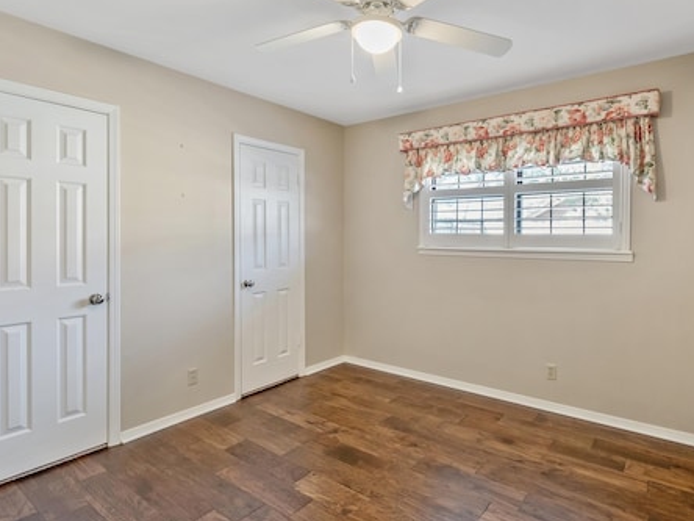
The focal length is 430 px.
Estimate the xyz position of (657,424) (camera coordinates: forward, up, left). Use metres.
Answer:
(2.65, -1.06, -2.01)

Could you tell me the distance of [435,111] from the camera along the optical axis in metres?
3.64

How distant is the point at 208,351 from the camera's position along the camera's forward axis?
3.34 meters

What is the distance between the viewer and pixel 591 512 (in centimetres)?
199

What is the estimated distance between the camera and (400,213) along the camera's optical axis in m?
3.93

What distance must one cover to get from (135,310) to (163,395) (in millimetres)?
627

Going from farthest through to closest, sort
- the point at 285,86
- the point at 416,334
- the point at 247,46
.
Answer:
the point at 416,334, the point at 285,86, the point at 247,46

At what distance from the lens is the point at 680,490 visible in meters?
2.09

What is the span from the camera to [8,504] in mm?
2310

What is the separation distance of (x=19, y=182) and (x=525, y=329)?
3318mm

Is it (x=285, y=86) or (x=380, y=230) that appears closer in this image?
(x=285, y=86)

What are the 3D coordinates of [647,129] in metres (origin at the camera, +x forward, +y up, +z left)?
(2.51, 0.83, -1.91)

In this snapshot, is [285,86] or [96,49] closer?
[96,49]

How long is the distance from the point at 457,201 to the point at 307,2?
2.07 meters

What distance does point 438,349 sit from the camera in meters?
3.73

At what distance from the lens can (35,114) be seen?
2.46 meters

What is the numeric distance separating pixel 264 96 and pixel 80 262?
1795mm

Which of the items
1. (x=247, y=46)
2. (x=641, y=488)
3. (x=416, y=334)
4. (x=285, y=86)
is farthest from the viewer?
(x=416, y=334)

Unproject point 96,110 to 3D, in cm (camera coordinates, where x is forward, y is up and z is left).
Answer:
(268, 90, 148)

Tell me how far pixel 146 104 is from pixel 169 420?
2.12 meters

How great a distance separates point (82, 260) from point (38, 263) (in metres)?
0.21

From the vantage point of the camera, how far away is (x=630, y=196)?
2661 millimetres
